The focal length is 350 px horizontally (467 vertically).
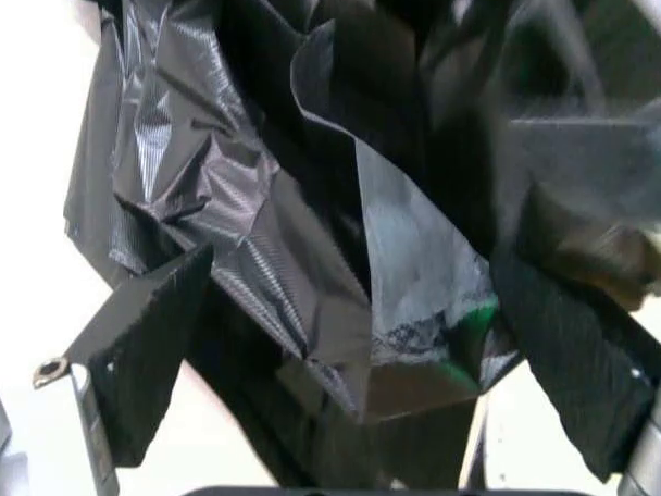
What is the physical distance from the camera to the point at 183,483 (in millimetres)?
248

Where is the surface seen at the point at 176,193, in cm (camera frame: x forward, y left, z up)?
(14.9, 6.6, 1.8)

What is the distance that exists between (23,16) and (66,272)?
0.434 feet

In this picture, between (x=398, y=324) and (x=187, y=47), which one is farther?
(x=187, y=47)

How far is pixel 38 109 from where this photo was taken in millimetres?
229

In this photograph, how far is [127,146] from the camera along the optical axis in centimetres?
16.2

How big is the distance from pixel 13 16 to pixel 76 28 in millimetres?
34

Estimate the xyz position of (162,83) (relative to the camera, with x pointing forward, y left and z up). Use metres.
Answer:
(0.158, 0.076, 0.056)

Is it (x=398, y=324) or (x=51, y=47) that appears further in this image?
(x=51, y=47)

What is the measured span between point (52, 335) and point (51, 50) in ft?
0.479

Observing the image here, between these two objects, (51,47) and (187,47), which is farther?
(51,47)

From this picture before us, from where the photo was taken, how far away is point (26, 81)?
0.227 metres

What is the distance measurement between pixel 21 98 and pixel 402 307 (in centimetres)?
26.7

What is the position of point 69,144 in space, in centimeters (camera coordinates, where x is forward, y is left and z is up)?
(23.6, 18.0, 5.3)

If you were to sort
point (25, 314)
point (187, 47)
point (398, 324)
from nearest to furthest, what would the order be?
point (398, 324), point (187, 47), point (25, 314)

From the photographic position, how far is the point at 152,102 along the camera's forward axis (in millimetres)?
158

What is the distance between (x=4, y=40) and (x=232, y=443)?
25.9 centimetres

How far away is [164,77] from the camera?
157mm

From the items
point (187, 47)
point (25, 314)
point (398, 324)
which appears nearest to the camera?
point (398, 324)

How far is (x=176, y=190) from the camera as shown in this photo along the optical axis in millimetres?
149

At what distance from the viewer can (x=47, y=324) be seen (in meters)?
0.217

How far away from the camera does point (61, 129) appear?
0.768 ft

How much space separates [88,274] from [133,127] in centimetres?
11.8
